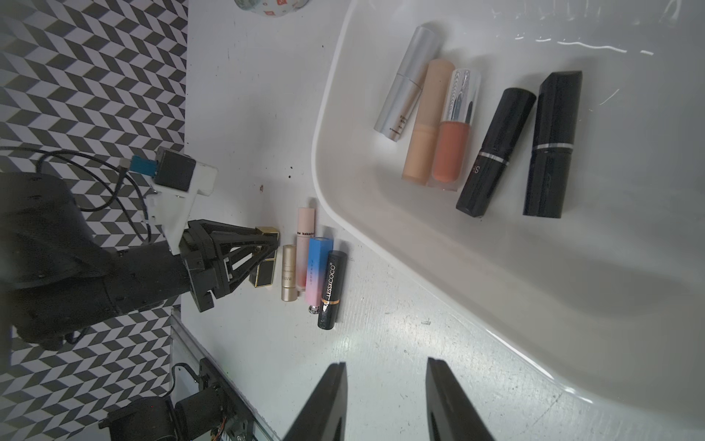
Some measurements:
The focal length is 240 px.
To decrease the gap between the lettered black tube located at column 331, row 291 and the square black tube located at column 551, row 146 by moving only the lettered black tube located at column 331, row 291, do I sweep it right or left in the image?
Right
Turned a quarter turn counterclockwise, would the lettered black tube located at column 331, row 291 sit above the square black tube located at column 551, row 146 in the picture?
No
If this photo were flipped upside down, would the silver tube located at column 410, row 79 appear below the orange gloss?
Yes
